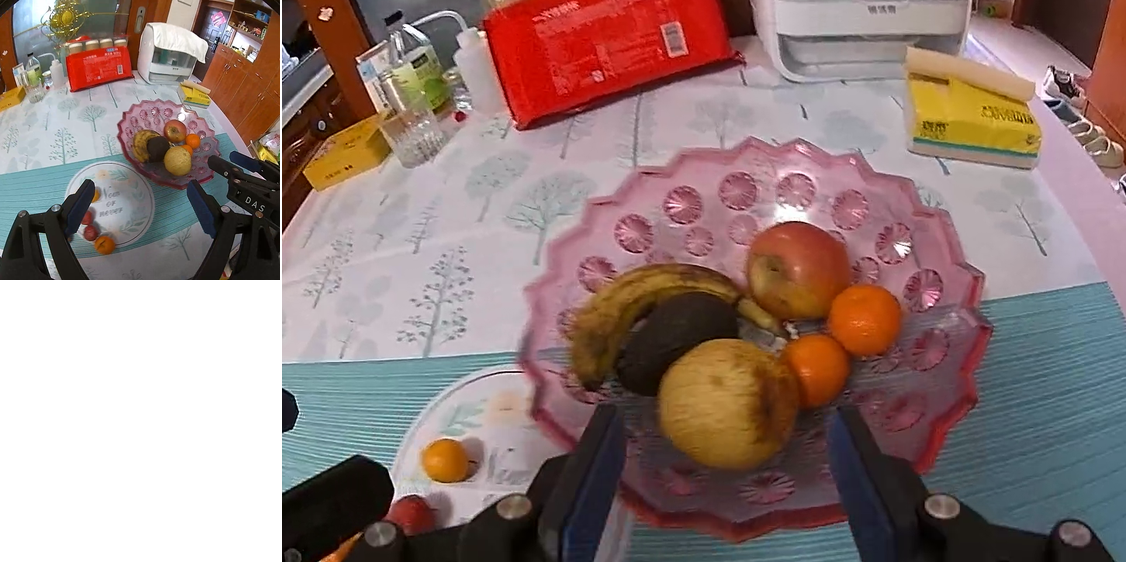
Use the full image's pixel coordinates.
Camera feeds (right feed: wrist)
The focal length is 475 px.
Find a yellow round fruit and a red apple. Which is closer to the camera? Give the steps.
Yellow round fruit: at (729, 413), depth ≈ 21.0 cm
Red apple: at (796, 270), depth ≈ 28.6 cm
Depths: 21.0 < 28.6
Closer to the camera: yellow round fruit
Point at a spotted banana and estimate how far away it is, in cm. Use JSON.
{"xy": [640, 301], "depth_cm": 29.3}
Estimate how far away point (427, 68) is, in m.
0.55
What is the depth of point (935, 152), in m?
0.42
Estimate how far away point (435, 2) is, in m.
0.56
